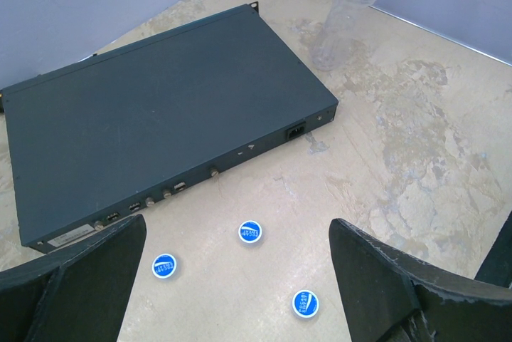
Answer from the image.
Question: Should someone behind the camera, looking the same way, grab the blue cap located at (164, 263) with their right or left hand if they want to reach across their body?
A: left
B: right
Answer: B

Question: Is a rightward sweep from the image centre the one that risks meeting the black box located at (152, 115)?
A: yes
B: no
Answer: B

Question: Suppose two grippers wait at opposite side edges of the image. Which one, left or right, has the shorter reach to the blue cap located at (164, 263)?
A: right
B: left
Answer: B

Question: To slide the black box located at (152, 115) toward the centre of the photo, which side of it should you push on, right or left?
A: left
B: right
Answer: A

